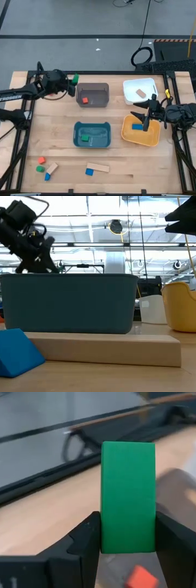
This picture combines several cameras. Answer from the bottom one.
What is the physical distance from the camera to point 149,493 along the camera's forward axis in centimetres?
9.1

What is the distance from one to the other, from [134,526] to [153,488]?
0.022 meters

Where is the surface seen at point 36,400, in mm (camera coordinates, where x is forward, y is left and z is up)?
(1914, 655, 947)

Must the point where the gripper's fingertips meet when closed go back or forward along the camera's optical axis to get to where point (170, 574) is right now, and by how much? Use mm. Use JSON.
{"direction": "back", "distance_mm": 30}

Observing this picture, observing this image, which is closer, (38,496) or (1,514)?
(1,514)

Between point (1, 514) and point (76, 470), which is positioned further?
point (76, 470)

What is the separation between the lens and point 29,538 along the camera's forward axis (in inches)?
9.46

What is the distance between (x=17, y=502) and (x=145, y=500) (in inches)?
8.82

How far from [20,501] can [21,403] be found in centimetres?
192.1

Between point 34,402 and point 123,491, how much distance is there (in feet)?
6.976

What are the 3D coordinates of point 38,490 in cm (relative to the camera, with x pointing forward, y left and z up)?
(28.1, 9.3, -0.1)

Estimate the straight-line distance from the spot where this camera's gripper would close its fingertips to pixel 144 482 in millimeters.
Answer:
30

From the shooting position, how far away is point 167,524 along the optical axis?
0.083m

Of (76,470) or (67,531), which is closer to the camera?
(67,531)

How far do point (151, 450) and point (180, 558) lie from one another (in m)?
0.055

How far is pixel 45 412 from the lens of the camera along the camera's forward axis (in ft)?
5.986

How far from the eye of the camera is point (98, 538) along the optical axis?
8.8 centimetres

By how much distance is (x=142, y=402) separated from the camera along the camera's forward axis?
2.391 m

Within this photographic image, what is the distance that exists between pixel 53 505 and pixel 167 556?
0.720 feet

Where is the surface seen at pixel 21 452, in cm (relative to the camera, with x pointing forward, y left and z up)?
(145.7, 61.4, 30.5)

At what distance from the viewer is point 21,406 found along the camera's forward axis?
5.932ft

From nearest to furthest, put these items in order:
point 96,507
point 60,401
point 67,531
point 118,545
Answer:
1. point 118,545
2. point 67,531
3. point 96,507
4. point 60,401

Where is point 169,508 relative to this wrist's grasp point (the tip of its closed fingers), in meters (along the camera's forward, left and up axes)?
(0.203, -0.113, -0.013)

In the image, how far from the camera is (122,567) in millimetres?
234

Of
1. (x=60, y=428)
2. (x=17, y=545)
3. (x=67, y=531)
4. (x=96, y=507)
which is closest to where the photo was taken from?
(x=17, y=545)

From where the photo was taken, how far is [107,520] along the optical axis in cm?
9.0

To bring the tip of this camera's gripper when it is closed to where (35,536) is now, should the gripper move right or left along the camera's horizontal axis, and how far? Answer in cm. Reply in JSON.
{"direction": "left", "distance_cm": 10.1}
